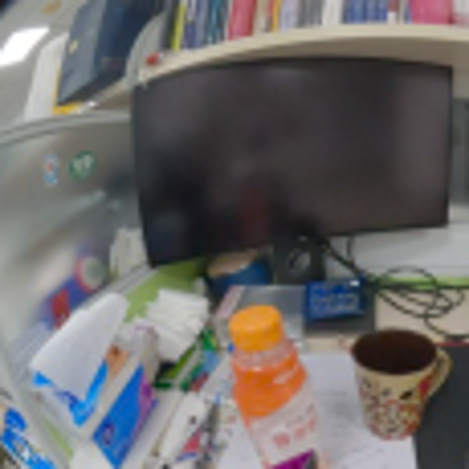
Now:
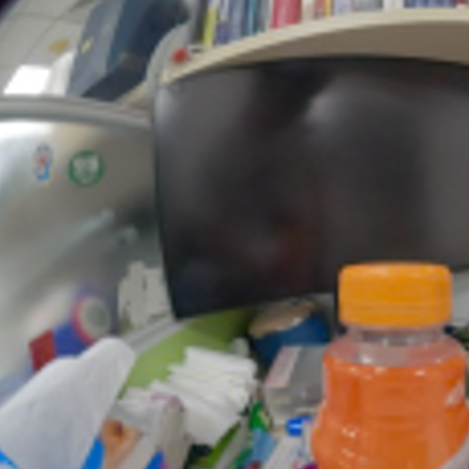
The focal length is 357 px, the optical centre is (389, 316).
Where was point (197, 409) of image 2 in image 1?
[166, 336]
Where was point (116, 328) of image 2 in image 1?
[108, 279]
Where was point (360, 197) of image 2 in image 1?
[292, 175]
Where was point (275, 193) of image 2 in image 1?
[226, 172]
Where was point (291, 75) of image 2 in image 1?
[242, 76]
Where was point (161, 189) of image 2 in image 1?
[140, 170]
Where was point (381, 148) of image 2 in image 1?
[311, 135]
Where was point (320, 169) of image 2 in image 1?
[261, 153]
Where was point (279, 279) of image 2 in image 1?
[228, 237]
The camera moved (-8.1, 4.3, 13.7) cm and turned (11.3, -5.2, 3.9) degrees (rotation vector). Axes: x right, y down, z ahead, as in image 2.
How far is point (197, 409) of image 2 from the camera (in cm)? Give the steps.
Match in image 1: (166, 336)
Lens distortion: too large to triangulate
Estimated depth ~ 31.5 cm
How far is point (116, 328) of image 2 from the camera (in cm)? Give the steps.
Match in image 1: (108, 279)
Lens distortion: too large to triangulate
Estimated depth ~ 31.4 cm
